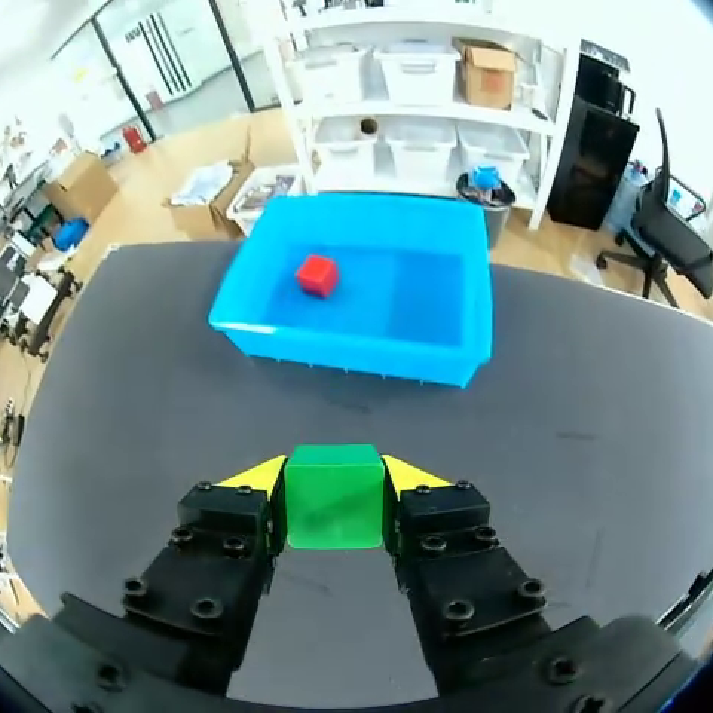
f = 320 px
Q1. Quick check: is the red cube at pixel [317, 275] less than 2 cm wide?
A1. no

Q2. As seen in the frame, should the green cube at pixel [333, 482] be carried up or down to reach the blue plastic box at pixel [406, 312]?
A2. up

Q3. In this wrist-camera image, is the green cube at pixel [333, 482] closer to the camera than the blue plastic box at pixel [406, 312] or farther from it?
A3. closer

